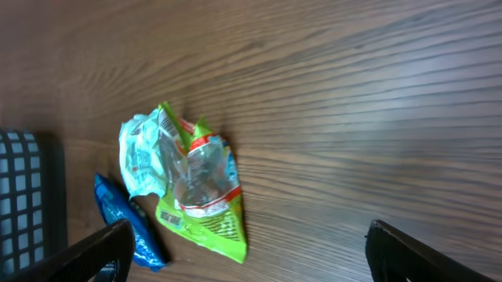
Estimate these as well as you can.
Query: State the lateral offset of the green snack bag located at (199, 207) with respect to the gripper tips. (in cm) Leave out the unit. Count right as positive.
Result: -5.4
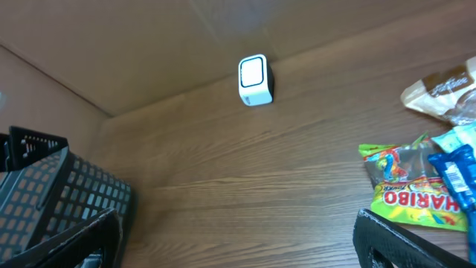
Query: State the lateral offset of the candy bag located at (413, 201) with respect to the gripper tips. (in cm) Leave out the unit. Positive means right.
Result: 30.0
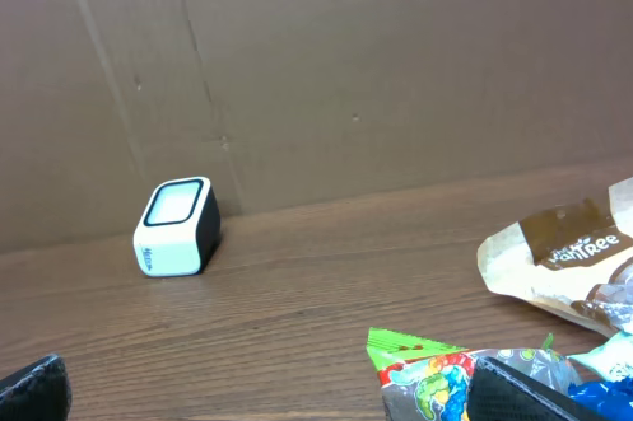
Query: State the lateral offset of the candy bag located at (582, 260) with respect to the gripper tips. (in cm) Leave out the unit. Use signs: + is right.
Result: 24.5
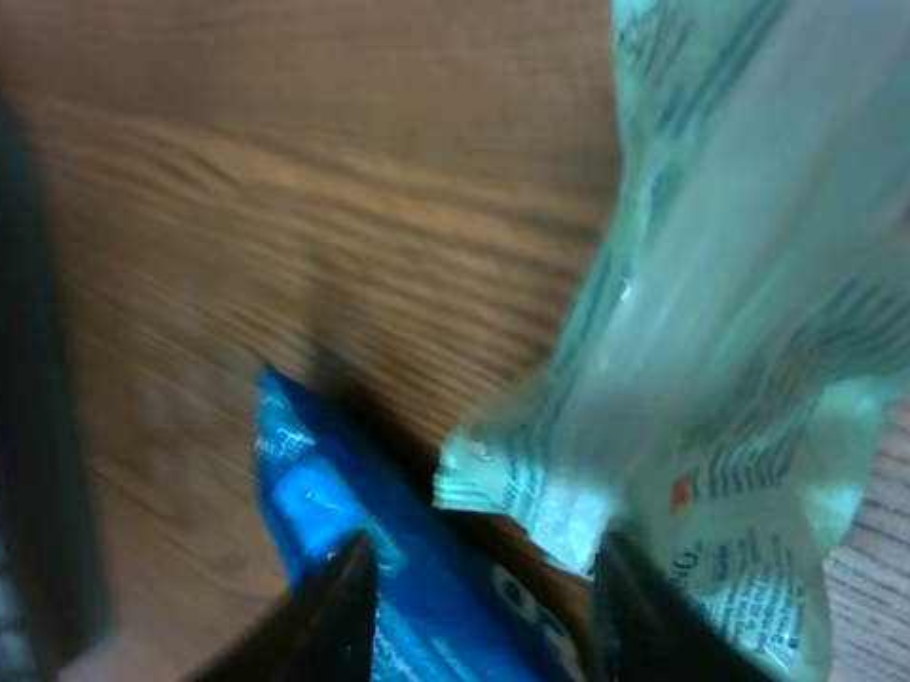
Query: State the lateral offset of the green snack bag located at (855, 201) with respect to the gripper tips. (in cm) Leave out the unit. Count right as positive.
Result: 5.6
